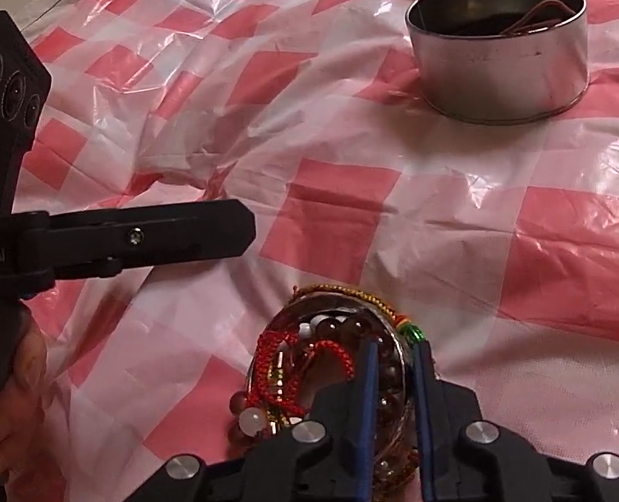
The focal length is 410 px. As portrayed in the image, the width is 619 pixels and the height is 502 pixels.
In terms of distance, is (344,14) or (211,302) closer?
(211,302)

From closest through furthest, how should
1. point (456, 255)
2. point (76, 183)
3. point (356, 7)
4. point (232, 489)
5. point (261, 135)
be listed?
1. point (232, 489)
2. point (456, 255)
3. point (261, 135)
4. point (356, 7)
5. point (76, 183)

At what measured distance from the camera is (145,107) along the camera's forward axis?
35.6cm

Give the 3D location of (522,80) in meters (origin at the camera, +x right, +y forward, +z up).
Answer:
(0.093, 0.155, 0.079)

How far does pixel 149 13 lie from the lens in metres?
0.399

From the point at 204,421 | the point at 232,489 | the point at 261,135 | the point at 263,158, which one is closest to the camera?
the point at 232,489

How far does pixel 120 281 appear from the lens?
9.44 inches

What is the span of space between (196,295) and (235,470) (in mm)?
133

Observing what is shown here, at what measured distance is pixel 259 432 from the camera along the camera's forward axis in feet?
0.426

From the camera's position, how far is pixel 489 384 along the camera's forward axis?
11.3 centimetres

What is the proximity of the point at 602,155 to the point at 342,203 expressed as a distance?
0.114m

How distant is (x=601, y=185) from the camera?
4.82 inches

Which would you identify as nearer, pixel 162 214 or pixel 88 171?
pixel 162 214

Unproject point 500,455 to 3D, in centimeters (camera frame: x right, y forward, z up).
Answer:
(3.5, 6.4, -3.9)

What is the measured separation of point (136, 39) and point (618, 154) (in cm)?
44.5

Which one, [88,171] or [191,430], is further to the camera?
[88,171]

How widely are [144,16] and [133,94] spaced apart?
0.132 metres

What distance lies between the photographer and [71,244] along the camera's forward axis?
0.527 feet

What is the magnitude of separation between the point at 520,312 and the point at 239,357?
11.7cm

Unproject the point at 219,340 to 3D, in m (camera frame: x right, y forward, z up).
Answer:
(-0.042, 0.182, -0.040)

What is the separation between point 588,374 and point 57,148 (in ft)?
1.342

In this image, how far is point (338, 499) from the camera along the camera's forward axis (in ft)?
0.211

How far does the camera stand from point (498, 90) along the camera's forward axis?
164 mm
